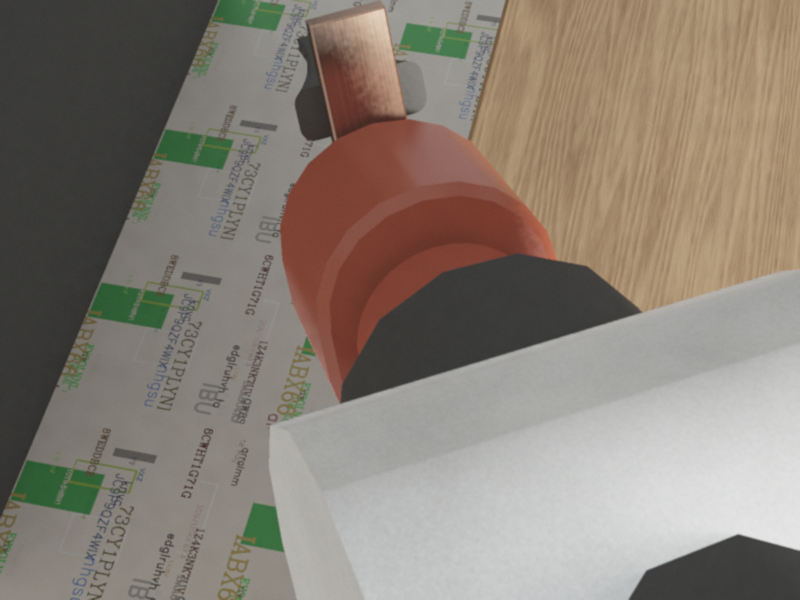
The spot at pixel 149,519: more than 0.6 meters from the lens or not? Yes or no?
Yes.
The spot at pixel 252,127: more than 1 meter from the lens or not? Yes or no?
Yes.
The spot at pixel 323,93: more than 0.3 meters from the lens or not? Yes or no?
Yes.
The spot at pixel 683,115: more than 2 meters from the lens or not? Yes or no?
No.
